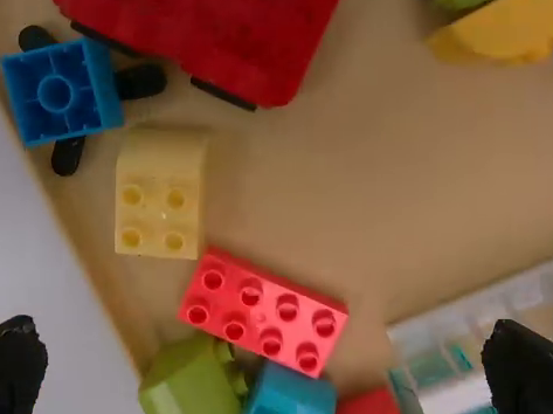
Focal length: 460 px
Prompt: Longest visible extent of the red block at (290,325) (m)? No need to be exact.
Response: My estimate is 0.06 m.

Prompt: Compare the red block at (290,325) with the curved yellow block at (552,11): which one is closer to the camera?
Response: the curved yellow block

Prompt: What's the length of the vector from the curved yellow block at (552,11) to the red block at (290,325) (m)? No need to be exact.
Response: I get 0.14 m.

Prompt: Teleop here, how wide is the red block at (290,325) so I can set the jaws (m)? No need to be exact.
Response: About 0.03 m.

